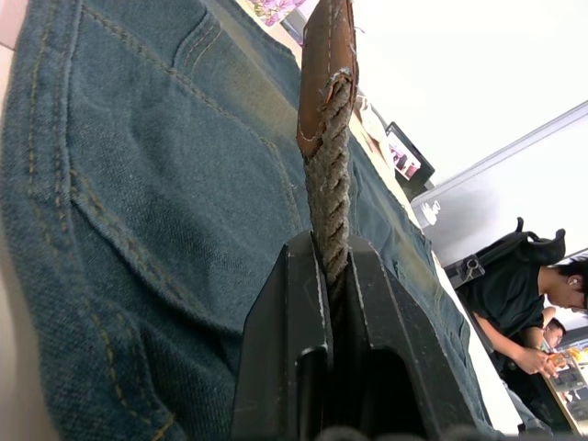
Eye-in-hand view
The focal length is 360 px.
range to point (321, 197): 8 cm
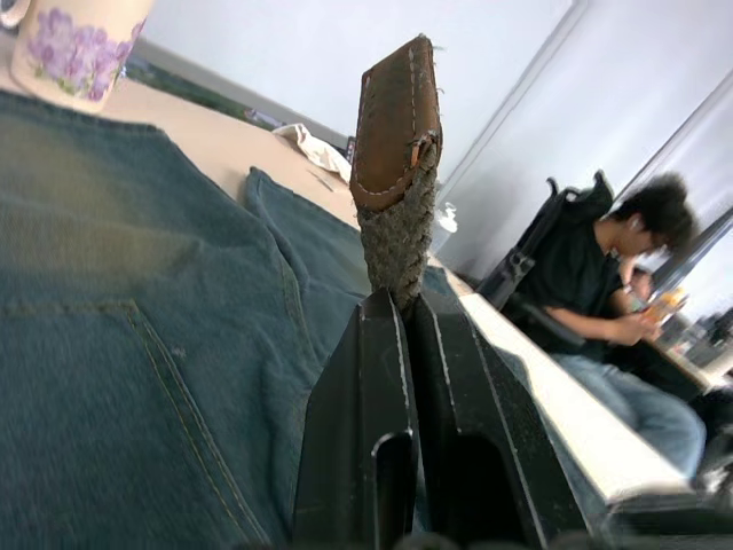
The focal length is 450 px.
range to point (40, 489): 14 cm
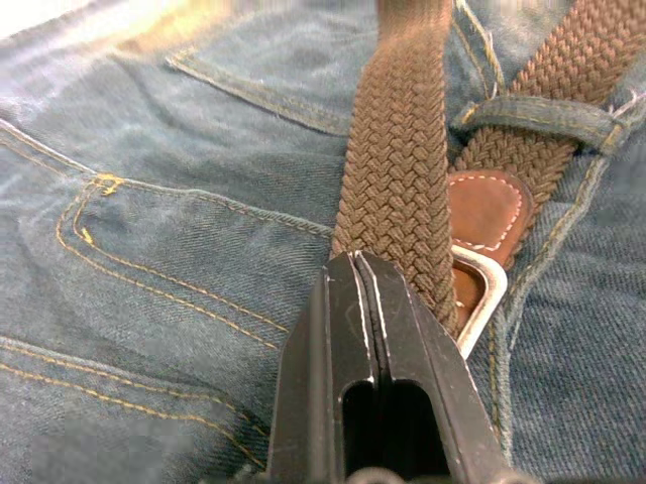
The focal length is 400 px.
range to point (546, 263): 11 cm
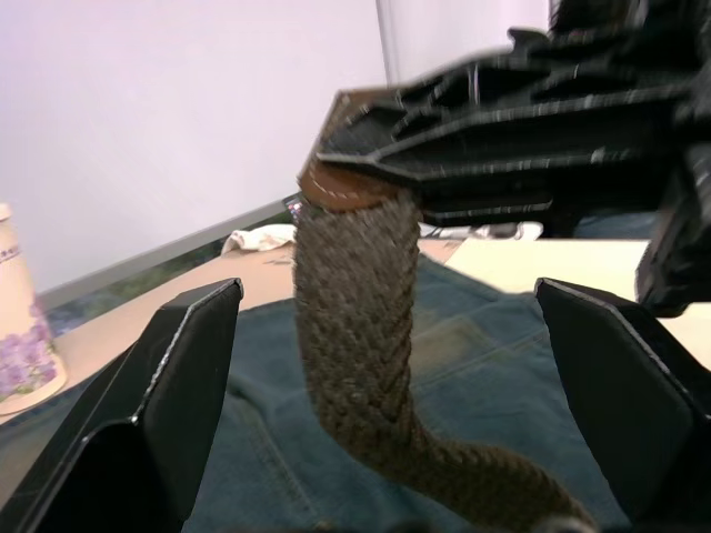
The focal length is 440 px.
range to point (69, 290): 62 cm
